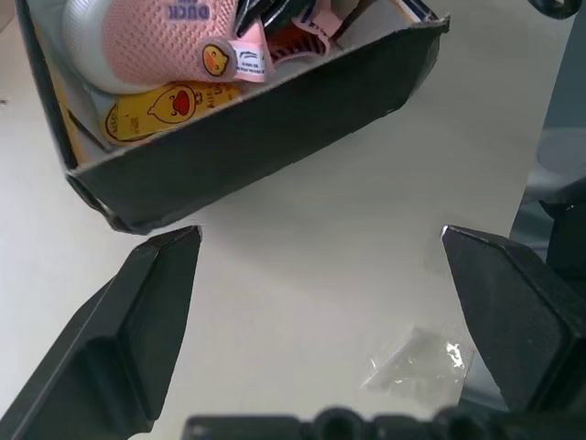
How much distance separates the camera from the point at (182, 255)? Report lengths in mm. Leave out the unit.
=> 90
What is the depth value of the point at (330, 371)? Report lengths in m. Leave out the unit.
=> 0.216
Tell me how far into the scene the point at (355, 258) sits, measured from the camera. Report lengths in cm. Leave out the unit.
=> 23.4
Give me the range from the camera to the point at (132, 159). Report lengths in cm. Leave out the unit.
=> 13.3
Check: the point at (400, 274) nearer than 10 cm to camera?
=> no
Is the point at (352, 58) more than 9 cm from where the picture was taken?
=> yes
